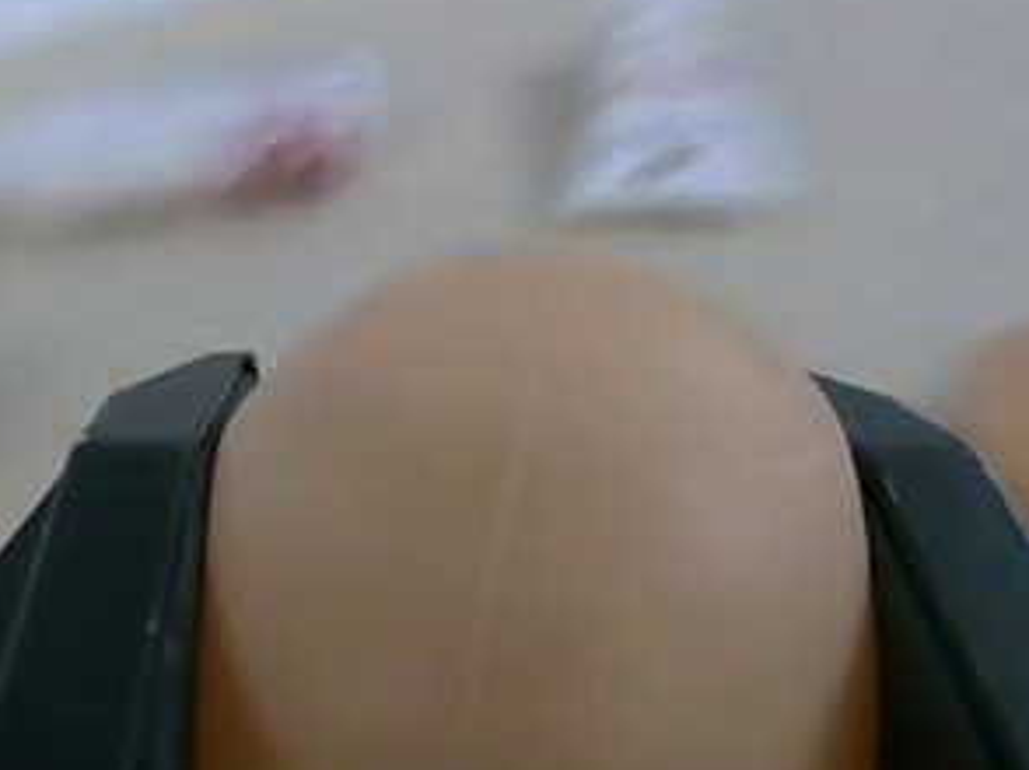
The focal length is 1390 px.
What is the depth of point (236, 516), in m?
0.07
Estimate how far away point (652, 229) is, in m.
0.40
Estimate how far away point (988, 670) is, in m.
0.06
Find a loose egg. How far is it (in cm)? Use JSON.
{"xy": [526, 677], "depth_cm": 6.5}
